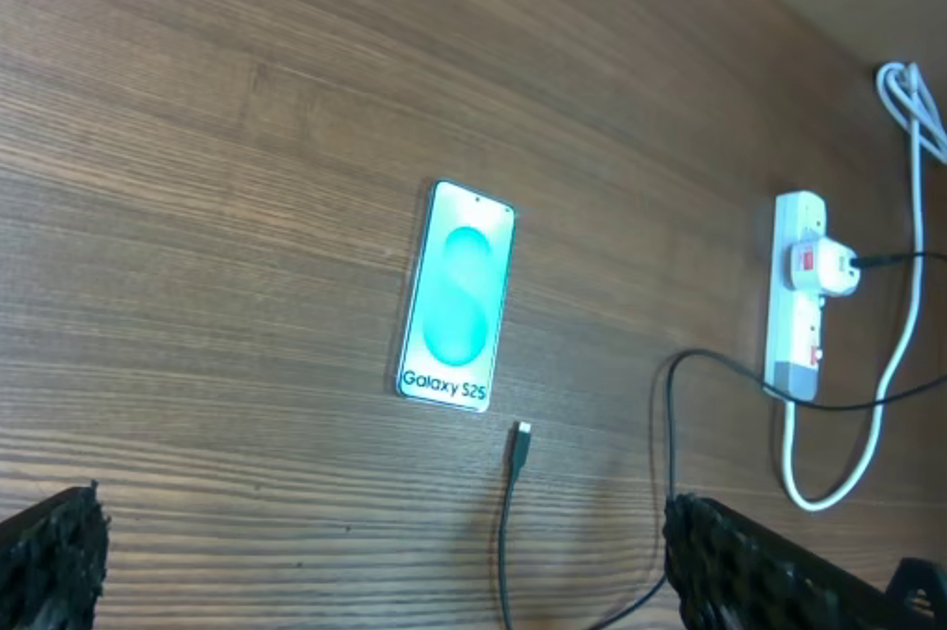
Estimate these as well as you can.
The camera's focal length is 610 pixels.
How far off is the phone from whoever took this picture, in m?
0.404 metres
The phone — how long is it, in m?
0.143 metres
